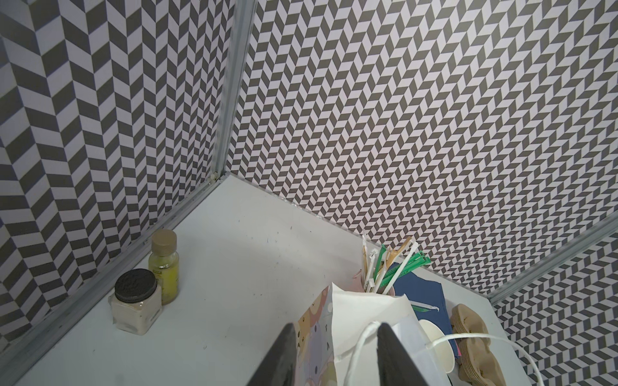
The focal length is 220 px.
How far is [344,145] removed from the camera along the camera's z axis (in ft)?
2.10

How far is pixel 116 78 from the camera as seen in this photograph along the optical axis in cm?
29.9

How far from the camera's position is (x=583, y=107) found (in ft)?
1.78

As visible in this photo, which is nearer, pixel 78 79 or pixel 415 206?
pixel 78 79

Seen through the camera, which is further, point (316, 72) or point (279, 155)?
point (279, 155)

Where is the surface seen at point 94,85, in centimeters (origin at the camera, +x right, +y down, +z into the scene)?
(-29.7, -14.6, 27.5)

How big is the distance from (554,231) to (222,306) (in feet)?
3.38

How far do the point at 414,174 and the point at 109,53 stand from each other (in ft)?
2.23

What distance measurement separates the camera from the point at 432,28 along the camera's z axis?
1.599ft

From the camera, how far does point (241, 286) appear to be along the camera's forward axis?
46.8 cm

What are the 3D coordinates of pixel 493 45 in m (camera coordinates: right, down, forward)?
(0.377, -0.349, 0.494)

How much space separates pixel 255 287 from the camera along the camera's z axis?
482 millimetres

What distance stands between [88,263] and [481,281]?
3.830ft

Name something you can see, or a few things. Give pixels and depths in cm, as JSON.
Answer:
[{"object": "black-capped jar", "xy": [135, 305], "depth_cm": 29.3}, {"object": "small yellow bottle", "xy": [164, 264], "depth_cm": 32.3}]

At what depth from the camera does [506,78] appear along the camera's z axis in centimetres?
52.6

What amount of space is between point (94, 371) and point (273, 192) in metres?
0.54

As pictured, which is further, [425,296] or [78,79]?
[425,296]

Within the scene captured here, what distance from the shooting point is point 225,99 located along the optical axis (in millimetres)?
570
